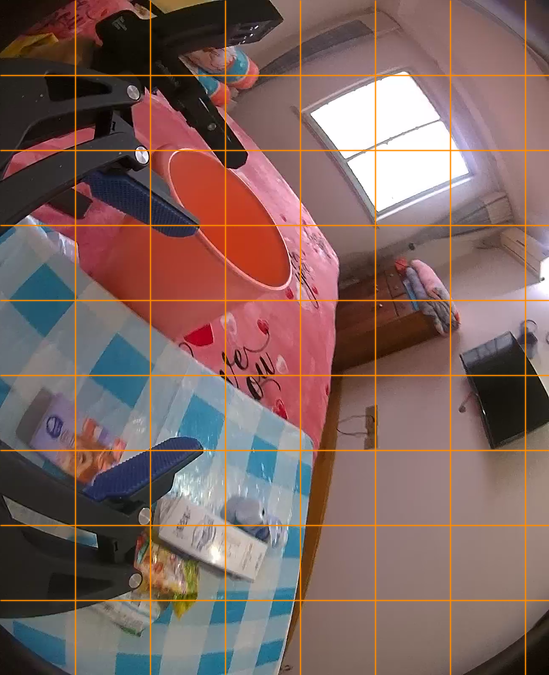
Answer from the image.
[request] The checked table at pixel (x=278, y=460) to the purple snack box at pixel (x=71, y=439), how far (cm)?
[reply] 28
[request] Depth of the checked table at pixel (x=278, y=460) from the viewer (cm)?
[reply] 35
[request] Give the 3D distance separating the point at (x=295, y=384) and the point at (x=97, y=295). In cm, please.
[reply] 53
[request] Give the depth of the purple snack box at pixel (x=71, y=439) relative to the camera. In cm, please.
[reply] 14
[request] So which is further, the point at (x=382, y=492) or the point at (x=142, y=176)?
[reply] point at (x=382, y=492)
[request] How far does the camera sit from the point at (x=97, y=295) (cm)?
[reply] 22
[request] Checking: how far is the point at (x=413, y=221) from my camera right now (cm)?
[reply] 219
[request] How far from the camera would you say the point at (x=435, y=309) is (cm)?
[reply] 154
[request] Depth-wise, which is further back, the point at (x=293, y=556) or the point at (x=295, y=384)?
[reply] point at (x=295, y=384)
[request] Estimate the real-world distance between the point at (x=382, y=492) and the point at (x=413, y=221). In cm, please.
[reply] 246
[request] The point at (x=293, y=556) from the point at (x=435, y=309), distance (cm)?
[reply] 176
